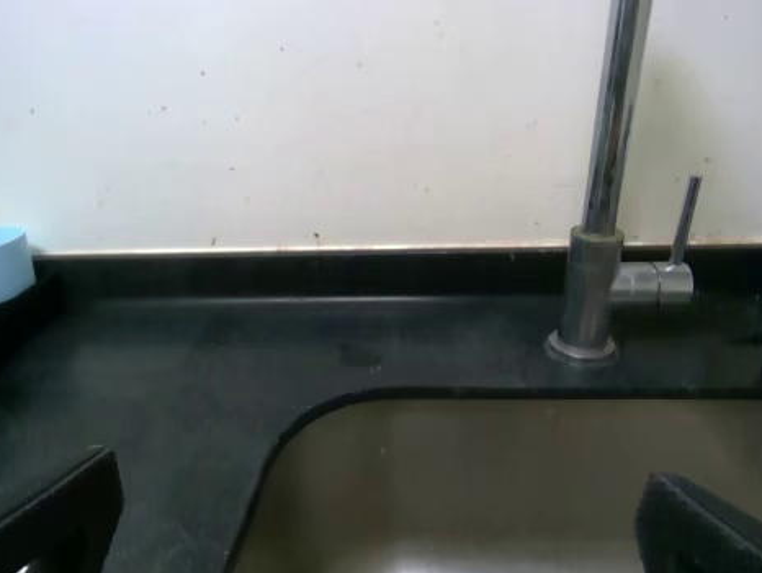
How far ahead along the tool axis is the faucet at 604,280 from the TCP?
11 in in the pointing direction.

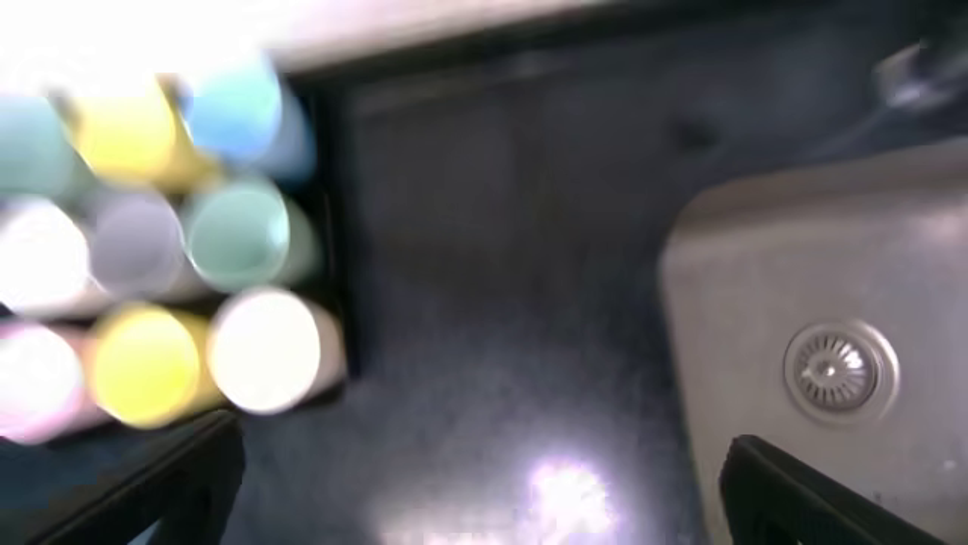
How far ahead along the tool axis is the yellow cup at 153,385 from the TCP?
7 in in the pointing direction.

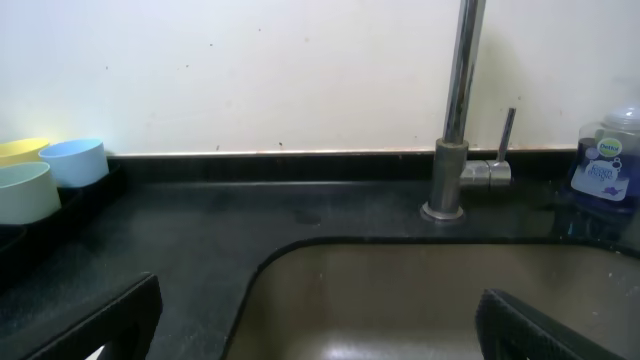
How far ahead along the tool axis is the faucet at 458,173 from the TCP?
11 in in the pointing direction.

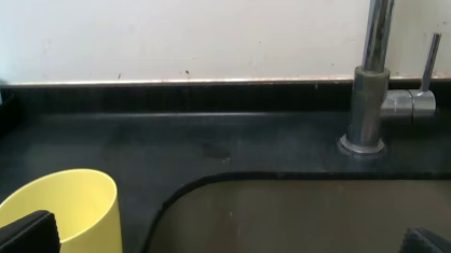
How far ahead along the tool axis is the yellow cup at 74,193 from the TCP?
5 in in the pointing direction.

